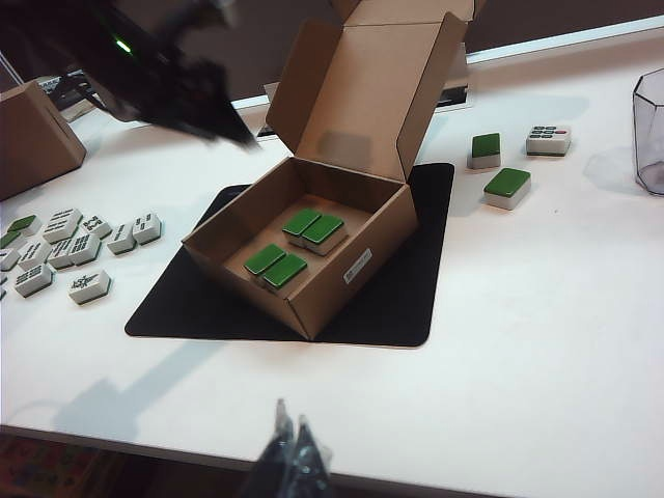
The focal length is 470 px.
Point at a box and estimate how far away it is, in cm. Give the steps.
Position in the image: (39, 147)
Endpoints: (7, 92), (45, 180)
Size in the image = √((45 - 7)² + (180 - 92)²) = 96 px
True size ≈ 18.6 cm
Distance from the camera = focal length × true size / size in the image = 470 × 18.6 / 96 = 91.1 cm
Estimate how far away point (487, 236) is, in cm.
49.9
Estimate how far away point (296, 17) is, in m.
0.820
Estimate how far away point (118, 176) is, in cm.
91.9
